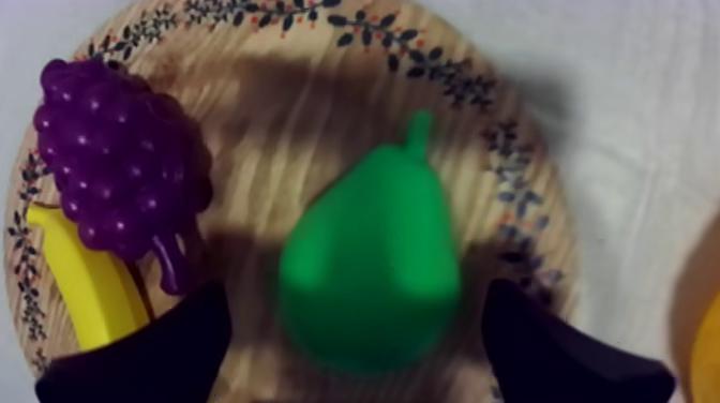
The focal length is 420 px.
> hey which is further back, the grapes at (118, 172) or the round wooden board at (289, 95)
the round wooden board
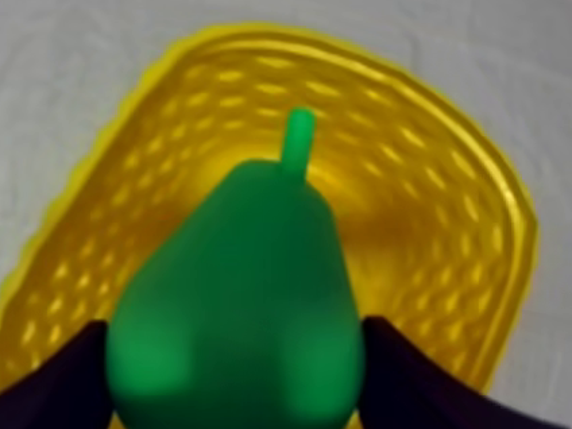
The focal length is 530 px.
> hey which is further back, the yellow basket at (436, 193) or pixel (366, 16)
pixel (366, 16)
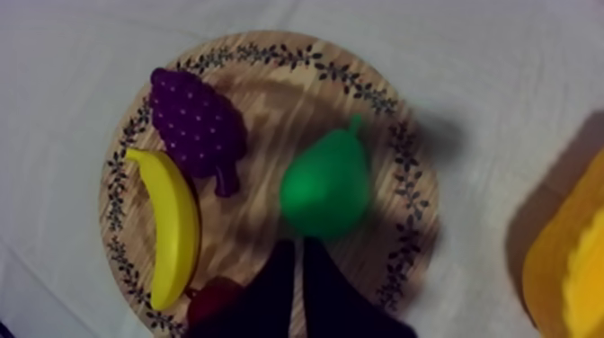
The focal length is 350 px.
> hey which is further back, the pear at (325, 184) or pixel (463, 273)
pixel (463, 273)
